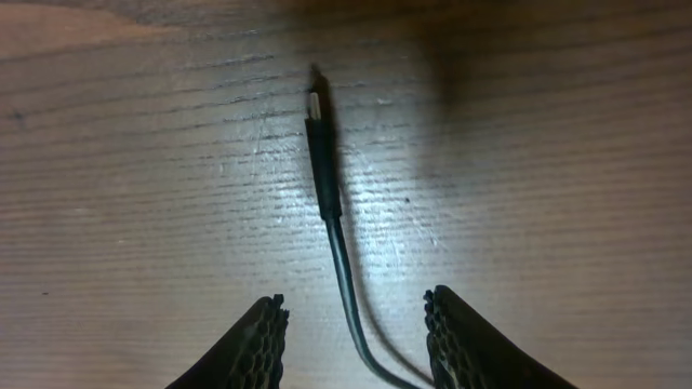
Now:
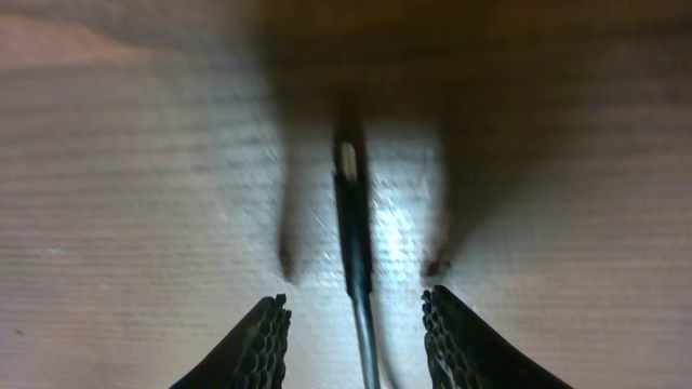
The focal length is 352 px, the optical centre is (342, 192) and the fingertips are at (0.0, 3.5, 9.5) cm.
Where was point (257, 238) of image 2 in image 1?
[250, 186]
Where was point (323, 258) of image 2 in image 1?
[305, 202]
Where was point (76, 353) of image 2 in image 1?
[95, 312]
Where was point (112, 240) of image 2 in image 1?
[128, 196]
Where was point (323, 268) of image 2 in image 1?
[306, 211]
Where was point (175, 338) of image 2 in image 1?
[182, 291]
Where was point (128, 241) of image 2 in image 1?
[141, 197]
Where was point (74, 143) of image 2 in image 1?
[97, 109]
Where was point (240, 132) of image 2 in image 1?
[231, 92]
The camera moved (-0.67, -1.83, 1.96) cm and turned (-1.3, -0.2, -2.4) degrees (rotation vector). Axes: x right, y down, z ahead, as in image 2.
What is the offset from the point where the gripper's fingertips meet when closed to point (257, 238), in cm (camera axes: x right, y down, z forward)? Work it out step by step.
Same point in image 1: (250, 186)
Lens distortion: small
Corrected for the turn = (250, 186) rotated by (1.3, 0.2, 2.4) degrees = (252, 174)
Parallax in y = 174 − 238 = -64 px
Pixels from centre = 174 − 192 = -18 px
Depth = (focal length × move down − pixels from centre × move ahead) ÷ parallax = (352 × (-1.83) − (-18) × 1.96) ÷ (-64) = (-644.16 − (-35.28)) ÷ (-64) = -608.88 ÷ (-64) = 9.5 cm
Right of the camera = (x − centre x) × depth ÷ focal length = (257 − 342) × 9.5 ÷ 352 = -2.3 cm
Down from the camera = (y − centre y) × depth ÷ focal length = (238 − 192) × 9.5 ÷ 352 = 1.2 cm
From the fingertips = (right, down, depth) − fingertips = (-2.3, 1.2, 9.5) − (0.0, 3.5, 9.5) = (-2.3, -2.3, 0.0) cm
Would the fingertips close on that exact spot? no
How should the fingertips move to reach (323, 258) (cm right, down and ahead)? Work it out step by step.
Same point in image 1: (305, 202)
Lens distortion: small
Corrected for the turn = (305, 202) rotated by (1.3, 0.2, 2.4) degrees = (306, 192)
Parallax in y = 192 − 258 = -66 px
Pixels from centre = 192 − 192 = 0 px
Depth = (focal length × move down − pixels from centre × move ahead) ÷ parallax = (352 × (-1.83) − 0 × 1.96) ÷ (-66) = (-644.16 − 0) ÷ (-66) = -644.16 ÷ (-66) = 9.8 cm
Right of the camera = (x − centre x) × depth ÷ focal length = (323 − 342) × 9.8 ÷ 352 = -0.5 cm
Down from the camera = (y − centre y) × depth ÷ focal length = (258 − 192) × 9.8 ÷ 352 = 1.8 cm
From the fingertips = (right, down, depth) − fingertips = (-0.5, 1.8, 9.8) − (0.0, 3.5, 9.5) = (-0.5, -1.7, 0.3) cm
Would the fingertips close on that exact spot? maybe
